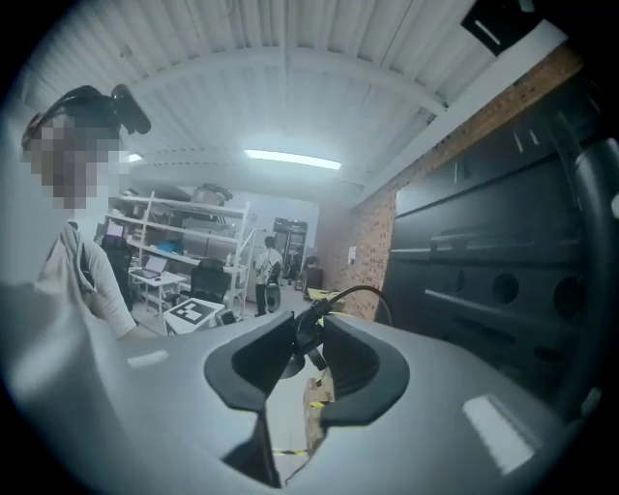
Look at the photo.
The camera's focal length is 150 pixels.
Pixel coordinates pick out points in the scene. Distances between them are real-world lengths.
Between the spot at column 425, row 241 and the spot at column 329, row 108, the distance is 5.2 ft.
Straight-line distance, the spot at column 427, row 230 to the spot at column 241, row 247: 6.5 ft.
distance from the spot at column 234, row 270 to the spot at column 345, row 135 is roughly 7.1 ft
